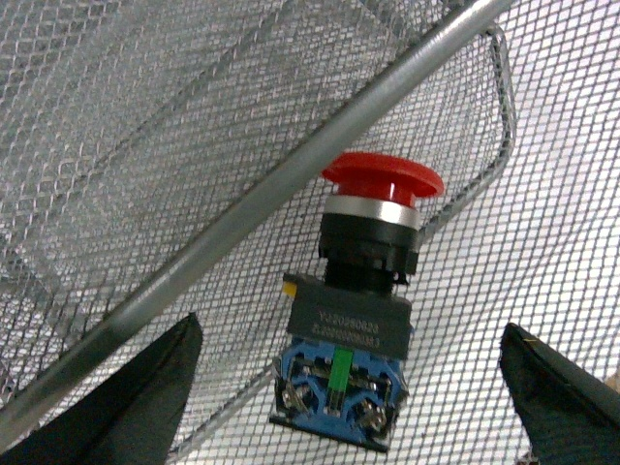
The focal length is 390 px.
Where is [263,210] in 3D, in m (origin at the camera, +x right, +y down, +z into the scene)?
(-0.010, -0.006, 0.086)

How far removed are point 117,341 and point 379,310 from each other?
0.215ft

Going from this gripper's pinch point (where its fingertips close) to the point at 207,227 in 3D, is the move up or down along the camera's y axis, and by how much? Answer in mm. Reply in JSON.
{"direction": "up", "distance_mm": 24}

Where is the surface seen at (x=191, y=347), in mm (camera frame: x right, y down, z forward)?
(-28, 26, 92)

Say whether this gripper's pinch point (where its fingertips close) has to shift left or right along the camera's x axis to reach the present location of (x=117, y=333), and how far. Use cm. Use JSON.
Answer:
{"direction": "left", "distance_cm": 5.5}

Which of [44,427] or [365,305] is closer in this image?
[44,427]

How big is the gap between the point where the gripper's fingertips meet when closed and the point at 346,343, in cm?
0.6

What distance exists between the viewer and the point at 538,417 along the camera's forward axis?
8.5cm

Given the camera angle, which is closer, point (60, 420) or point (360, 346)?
point (60, 420)

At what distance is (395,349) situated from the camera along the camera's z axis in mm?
99

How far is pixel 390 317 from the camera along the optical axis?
0.10 m

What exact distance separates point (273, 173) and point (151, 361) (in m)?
0.05

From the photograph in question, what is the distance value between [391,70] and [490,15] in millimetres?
23

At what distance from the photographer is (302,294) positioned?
10.8 centimetres

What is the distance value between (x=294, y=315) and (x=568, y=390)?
0.07 metres

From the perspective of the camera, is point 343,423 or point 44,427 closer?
point 44,427

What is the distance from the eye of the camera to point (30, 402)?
0.293 ft

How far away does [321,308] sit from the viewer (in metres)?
0.11

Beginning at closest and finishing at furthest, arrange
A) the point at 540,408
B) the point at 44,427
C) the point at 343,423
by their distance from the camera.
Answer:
the point at 44,427 → the point at 540,408 → the point at 343,423

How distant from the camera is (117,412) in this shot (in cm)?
6.8

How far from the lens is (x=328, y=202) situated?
115 mm

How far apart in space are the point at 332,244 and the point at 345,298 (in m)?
0.02

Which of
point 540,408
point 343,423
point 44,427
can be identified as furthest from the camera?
point 343,423

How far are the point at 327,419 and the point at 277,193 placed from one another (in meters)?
0.07

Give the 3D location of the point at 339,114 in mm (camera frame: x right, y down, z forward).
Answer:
(6, -26, 82)

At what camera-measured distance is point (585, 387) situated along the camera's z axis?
0.08 metres

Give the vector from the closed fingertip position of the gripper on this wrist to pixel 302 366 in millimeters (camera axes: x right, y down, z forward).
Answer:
(-11, 15, 9)
